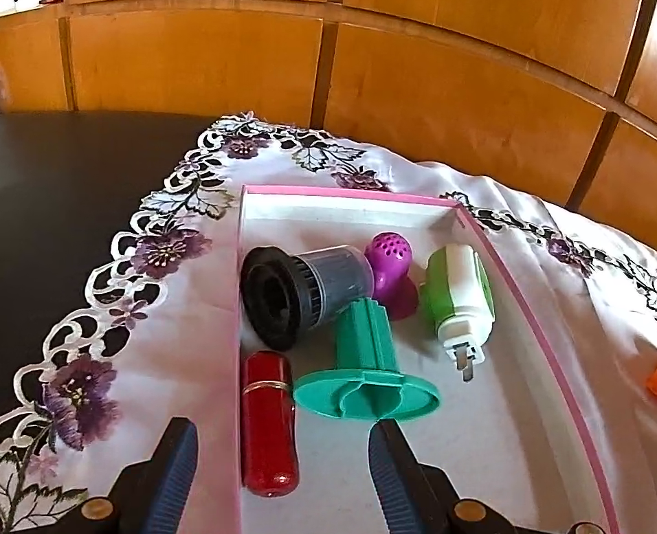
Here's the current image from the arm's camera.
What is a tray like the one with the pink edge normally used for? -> It is normally used for holding or carrying a group of items together.
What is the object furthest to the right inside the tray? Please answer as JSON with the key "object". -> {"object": "green and white plug-in device"}
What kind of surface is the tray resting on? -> The tray is resting on a pale tablecloth with floral embroidery, spread over a dark surface.
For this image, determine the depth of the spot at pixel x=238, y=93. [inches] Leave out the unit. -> 20.7
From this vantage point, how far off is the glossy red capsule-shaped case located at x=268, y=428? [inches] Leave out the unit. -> 7.1
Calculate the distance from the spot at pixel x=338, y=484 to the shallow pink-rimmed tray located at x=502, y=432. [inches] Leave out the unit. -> 4.2
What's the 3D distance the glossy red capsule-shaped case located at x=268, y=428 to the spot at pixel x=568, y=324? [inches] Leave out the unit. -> 10.7
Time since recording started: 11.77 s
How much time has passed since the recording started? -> 11.77 seconds have passed since the recording started.
